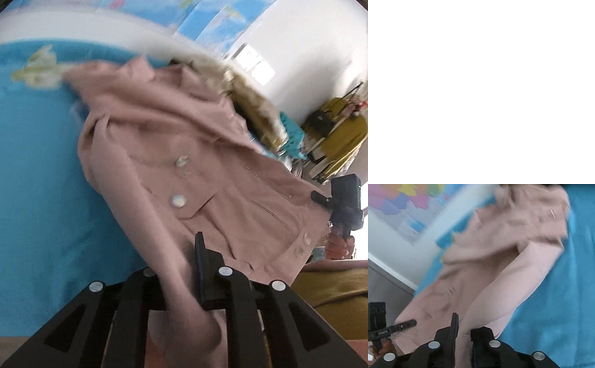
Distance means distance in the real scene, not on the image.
Distance (pixel column 431, row 262, pixel column 503, row 361): 1.083 metres
pixel column 442, row 361 z-depth: 0.065 metres
measured depth of pixel column 368, row 288: 1.176 metres
nearer item, pixel column 377, row 286 vs pixel column 431, row 262: pixel column 431, row 262
estimated depth of pixel column 389, row 247: 1.023 metres
